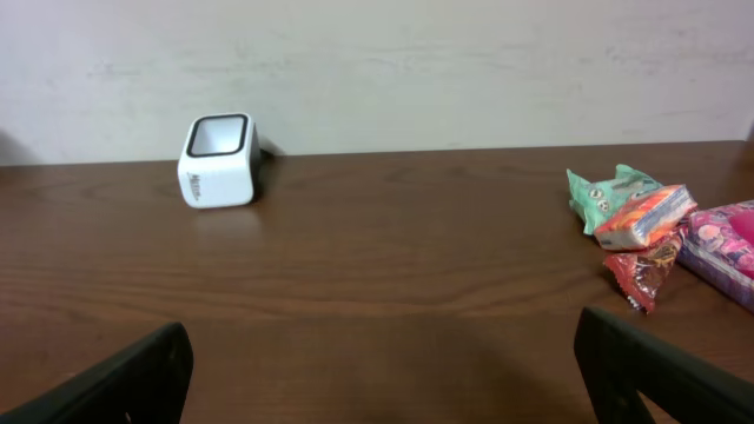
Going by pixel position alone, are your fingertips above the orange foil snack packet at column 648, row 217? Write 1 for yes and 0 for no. 0.
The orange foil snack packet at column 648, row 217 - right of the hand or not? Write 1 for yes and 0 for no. 1
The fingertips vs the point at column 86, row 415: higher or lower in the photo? Higher.
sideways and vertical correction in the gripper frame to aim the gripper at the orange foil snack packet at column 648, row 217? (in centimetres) 25.1 centimetres right / 7.9 centimetres down.
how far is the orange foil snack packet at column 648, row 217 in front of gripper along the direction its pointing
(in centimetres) 24.4 centimetres forward.
